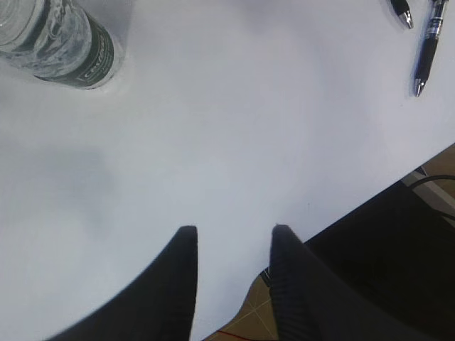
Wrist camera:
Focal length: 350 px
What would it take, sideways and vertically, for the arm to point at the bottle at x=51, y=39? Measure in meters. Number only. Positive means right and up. [-0.110, +0.063]
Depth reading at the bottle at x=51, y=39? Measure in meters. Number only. 0.214
